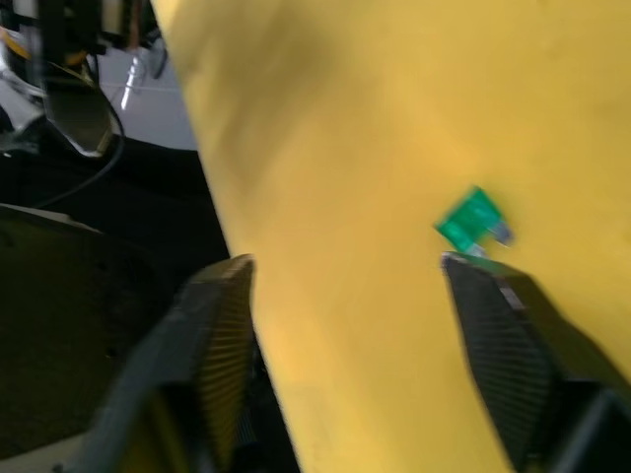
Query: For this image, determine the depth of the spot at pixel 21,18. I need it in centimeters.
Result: 20.2 cm
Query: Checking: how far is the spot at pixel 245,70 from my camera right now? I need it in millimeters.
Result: 241 mm
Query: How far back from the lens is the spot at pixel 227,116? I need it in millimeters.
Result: 256 mm
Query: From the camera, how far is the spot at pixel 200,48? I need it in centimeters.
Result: 29.7 cm
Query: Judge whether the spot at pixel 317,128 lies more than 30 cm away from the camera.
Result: No
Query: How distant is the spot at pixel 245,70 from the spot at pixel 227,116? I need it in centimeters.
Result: 3.2 cm
